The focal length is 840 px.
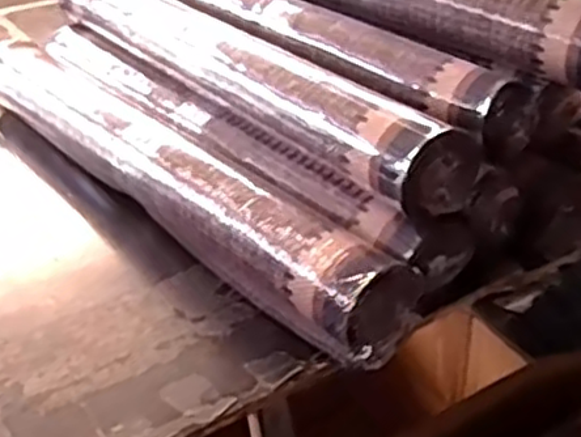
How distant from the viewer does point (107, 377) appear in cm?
77.8

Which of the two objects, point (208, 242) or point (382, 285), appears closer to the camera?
point (382, 285)

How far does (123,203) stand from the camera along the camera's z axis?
1.070 metres

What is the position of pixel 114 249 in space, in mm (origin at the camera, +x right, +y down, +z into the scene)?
(-202, 35, 975)

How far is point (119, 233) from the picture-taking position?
1.004 m

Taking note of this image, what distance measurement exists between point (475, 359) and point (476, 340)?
0.031 meters

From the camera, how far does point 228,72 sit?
991mm

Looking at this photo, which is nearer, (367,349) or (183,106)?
(367,349)

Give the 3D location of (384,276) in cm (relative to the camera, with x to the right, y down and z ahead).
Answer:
(8.1, 5.0, 72.3)

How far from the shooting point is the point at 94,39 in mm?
1246

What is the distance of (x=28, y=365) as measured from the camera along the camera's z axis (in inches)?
31.81

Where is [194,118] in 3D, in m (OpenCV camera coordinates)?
(-0.120, -0.126, 1.046)

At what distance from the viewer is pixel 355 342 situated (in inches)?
28.50

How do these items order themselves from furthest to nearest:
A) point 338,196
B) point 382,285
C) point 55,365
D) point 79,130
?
1. point 79,130
2. point 338,196
3. point 55,365
4. point 382,285

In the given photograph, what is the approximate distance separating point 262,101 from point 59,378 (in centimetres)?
36.9

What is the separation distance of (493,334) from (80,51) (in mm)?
823

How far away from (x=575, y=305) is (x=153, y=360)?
3.236 feet

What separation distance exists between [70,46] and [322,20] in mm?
407

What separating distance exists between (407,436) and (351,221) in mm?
259

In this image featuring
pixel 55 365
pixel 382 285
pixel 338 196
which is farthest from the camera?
pixel 338 196

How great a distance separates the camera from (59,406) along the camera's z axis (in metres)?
0.746

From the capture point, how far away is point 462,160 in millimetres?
793

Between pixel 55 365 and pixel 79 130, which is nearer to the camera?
pixel 55 365
